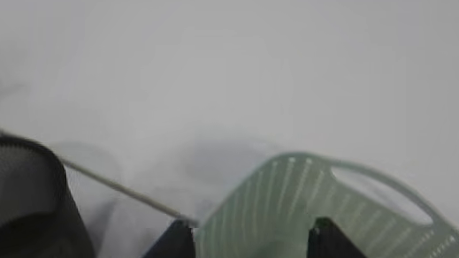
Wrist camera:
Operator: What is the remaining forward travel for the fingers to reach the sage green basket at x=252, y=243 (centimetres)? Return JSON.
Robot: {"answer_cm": 16.3}
